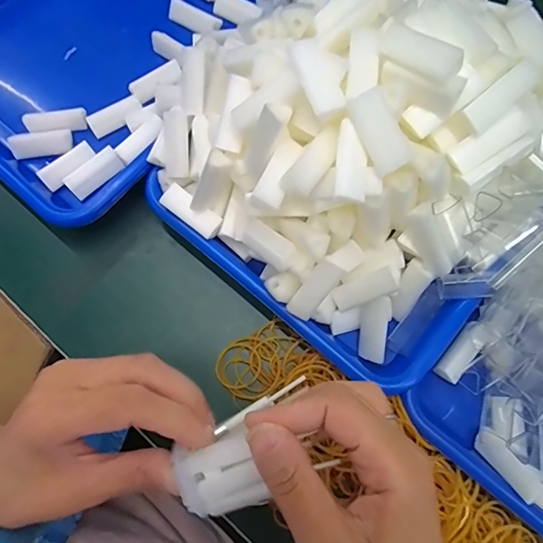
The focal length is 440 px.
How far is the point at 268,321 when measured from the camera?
1.081 feet

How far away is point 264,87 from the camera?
0.862ft

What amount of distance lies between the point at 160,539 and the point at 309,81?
0.34 metres

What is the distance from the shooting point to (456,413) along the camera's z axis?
1.115 feet

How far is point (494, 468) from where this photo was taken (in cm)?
28.8

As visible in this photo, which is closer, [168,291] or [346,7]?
[346,7]

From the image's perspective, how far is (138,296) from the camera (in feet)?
1.14

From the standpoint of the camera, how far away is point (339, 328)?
32.2 centimetres

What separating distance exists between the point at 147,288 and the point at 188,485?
0.585 ft

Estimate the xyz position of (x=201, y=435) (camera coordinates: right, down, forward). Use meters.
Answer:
(-0.033, 0.077, 0.207)

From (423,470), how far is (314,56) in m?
0.22

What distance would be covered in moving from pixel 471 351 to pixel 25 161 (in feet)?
1.22

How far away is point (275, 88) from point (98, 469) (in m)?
0.22

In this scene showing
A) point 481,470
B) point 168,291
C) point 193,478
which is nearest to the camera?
point 193,478

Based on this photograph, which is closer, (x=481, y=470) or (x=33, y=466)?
(x=33, y=466)

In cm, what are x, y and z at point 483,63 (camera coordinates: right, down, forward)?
(12.7, -12.4, 26.5)

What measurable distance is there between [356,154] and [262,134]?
5.5 centimetres

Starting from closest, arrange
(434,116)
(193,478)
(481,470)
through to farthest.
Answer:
(193,478)
(434,116)
(481,470)

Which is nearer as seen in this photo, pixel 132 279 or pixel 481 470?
pixel 481 470

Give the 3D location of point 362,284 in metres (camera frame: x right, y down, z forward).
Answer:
(0.061, 0.008, 0.298)

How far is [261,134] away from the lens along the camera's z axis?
26.0cm

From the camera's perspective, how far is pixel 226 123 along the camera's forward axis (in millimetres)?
275

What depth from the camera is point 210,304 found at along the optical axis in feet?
1.12
